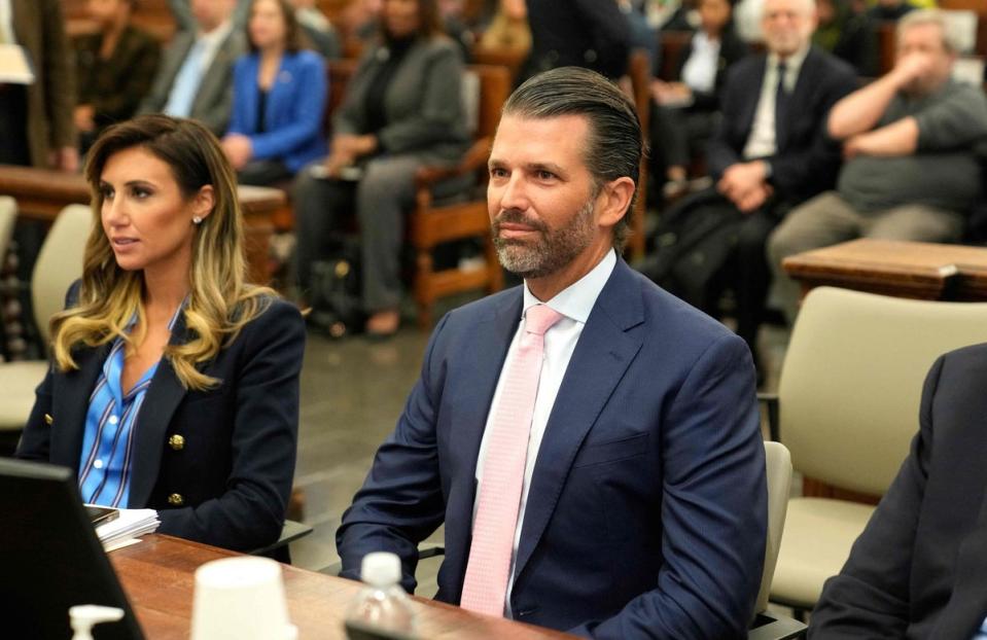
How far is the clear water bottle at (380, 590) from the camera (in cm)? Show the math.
Edges: (380, 551), (380, 639)
Actual span ≈ 9.1 cm
Span in pixels = 639 − 551 = 88 px
Focal length ≈ 1400 px
Depth = focal length × actual span / span in pixels = 1400 × 9.1 / 88 = 144.8 cm
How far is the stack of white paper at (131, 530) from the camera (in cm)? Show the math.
Edges: (100, 539), (156, 511)
Actual span ≈ 9.3 cm
Span in pixels = √((156 − 100)² + (539 − 511)²) = 63 px
Depth = focal length × actual span / span in pixels = 1400 × 9.3 / 63 = 206.7 cm
